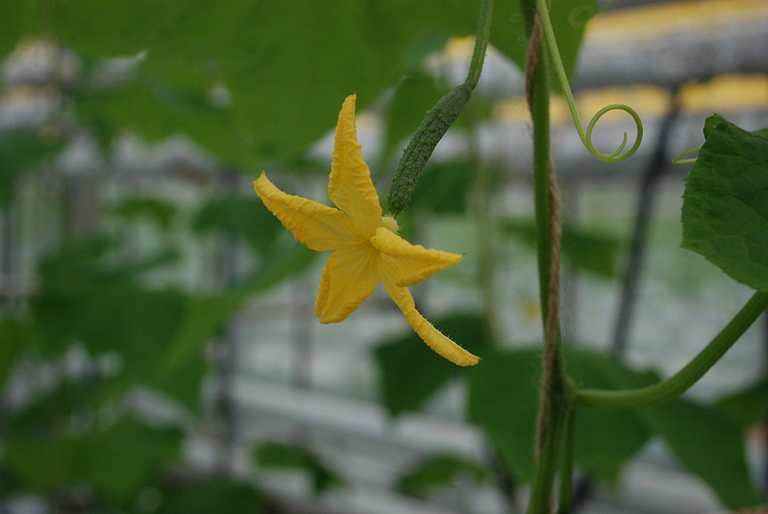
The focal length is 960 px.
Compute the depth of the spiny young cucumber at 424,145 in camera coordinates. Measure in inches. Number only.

8.5

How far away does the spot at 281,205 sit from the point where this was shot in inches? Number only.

8.4

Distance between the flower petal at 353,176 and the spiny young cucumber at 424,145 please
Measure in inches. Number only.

0.9

